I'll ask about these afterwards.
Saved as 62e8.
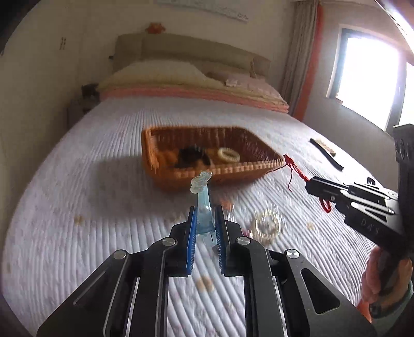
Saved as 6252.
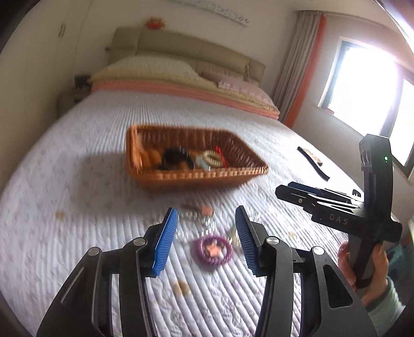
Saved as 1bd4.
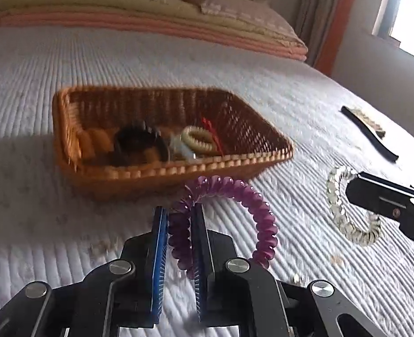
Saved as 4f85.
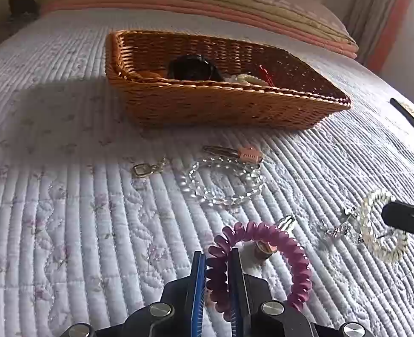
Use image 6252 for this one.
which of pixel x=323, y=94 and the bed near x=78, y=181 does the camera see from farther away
When pixel x=323, y=94 and the bed near x=78, y=181 are compared by camera distance, the farther is pixel x=323, y=94.

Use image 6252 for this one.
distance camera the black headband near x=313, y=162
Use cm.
The black headband near x=313, y=162 appears at a camera distance of 70.5 centimeters.

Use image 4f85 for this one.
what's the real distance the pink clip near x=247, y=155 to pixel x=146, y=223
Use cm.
The distance of the pink clip near x=247, y=155 from pixel x=146, y=223 is about 11.2 centimeters.

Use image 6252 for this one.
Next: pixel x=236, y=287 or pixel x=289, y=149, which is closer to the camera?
Comparing pixel x=236, y=287 and pixel x=289, y=149, the smaller distance from the camera belongs to pixel x=236, y=287.

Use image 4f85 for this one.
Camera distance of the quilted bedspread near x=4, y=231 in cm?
The photo places the quilted bedspread near x=4, y=231 at a depth of 13.5 centimeters.

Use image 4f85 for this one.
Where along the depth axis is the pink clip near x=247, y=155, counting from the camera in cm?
From the lens, the pink clip near x=247, y=155 is about 23.5 centimeters away.

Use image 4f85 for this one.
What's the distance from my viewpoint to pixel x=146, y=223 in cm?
From the lens, pixel x=146, y=223 is about 17.0 centimeters away.

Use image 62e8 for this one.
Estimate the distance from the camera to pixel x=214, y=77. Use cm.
The camera is separated from pixel x=214, y=77 by 128.8 centimeters.

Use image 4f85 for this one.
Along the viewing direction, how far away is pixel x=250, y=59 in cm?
Along the camera's viewing axis, pixel x=250, y=59 is 39.4 centimeters out.

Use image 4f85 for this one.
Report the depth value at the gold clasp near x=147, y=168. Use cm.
The depth of the gold clasp near x=147, y=168 is 21.2 centimeters.

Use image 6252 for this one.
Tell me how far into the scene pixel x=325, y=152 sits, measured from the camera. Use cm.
The camera is separated from pixel x=325, y=152 by 157.7 centimeters.

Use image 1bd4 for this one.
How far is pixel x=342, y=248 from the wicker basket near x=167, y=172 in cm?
The wicker basket near x=167, y=172 lies at a distance from pixel x=342, y=248 of about 24.6 centimeters.

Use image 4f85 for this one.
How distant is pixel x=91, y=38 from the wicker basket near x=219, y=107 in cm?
The straight-line distance between the wicker basket near x=219, y=107 and pixel x=91, y=38 is 41.3 centimeters.

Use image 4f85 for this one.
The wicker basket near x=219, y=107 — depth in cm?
The wicker basket near x=219, y=107 sits 25.0 centimeters from the camera.

